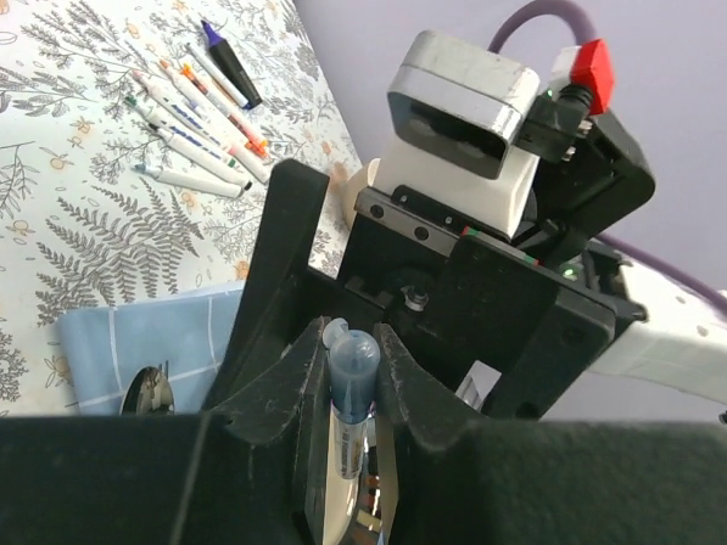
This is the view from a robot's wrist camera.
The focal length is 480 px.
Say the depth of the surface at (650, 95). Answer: 60.1 centimetres
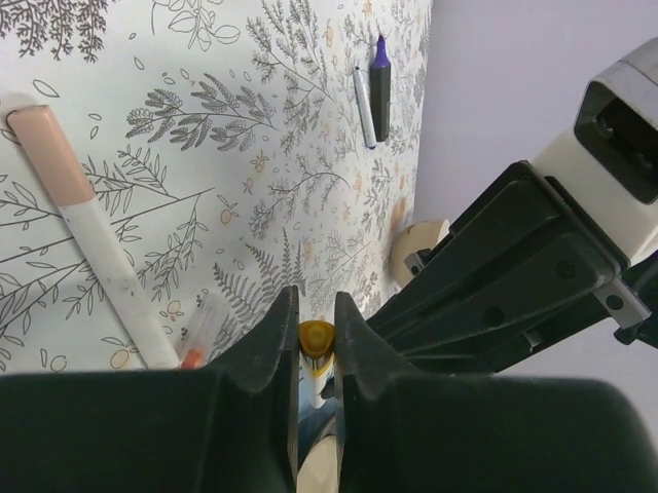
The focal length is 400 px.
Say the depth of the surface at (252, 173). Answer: 23.5 centimetres
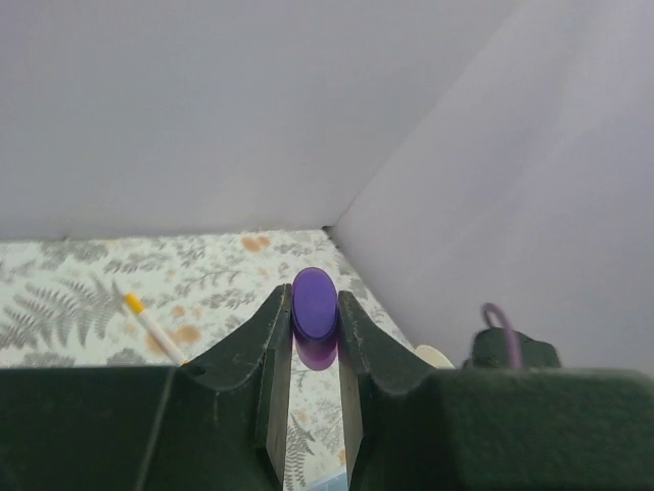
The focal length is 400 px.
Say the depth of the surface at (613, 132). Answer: 65.8 centimetres
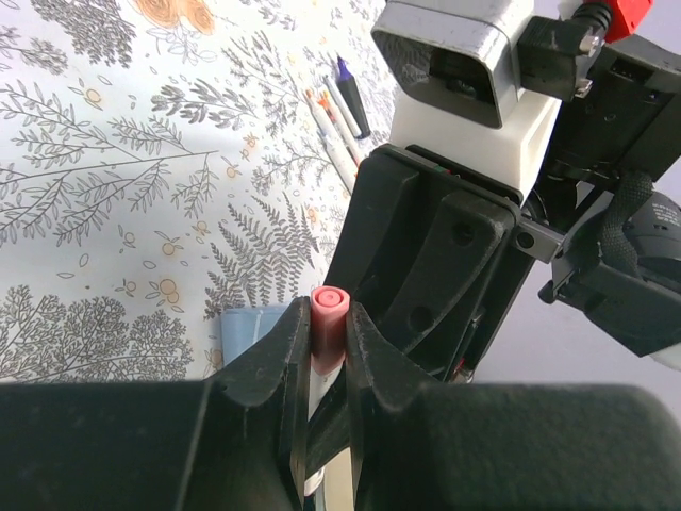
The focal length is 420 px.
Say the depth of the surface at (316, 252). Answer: 40.6 centimetres
